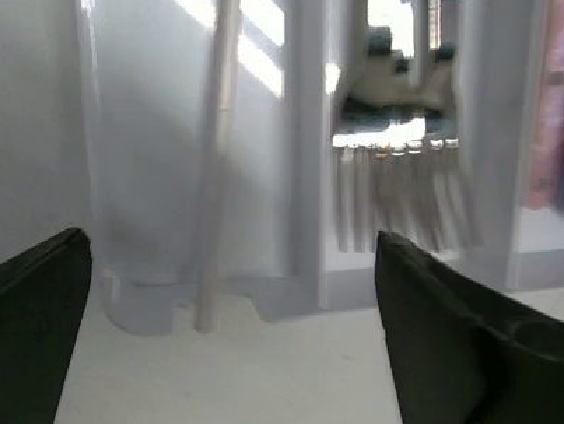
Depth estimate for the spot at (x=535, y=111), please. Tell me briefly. The camera is 9.1 inches from the spot at (x=535, y=111).
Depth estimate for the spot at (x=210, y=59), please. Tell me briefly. The camera is 8.0 inches from the spot at (x=210, y=59).
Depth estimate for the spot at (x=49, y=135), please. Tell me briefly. The camera is 7.8 inches from the spot at (x=49, y=135).
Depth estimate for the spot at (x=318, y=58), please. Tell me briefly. The camera is 8.2 inches from the spot at (x=318, y=58).
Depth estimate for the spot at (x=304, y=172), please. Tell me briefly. The camera is 8.8 inches from the spot at (x=304, y=172).
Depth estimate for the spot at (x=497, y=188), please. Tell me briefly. The camera is 9.5 inches from the spot at (x=497, y=188).
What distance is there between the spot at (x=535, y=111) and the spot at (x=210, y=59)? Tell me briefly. Close to 5.4 inches.
